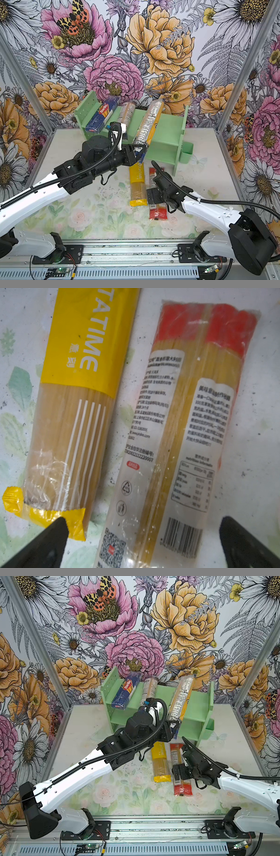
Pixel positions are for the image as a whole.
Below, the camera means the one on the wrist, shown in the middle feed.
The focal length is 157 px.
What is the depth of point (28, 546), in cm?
7.0
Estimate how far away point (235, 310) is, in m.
0.129
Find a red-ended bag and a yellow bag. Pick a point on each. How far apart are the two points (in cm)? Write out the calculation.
Red-ended bag: pixel (186, 423), depth ≈ 12.4 cm
Yellow bag: pixel (74, 409), depth ≈ 13.9 cm
Offset in the image plane ≈ 9.6 cm
Depth offset = 13.9 − 12.4 = 1.5 cm
Straight-line distance = √(offset in the image plane² + depth offset²) = √(9.6² + 1.5²) = 9.7 cm
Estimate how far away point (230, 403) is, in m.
0.127
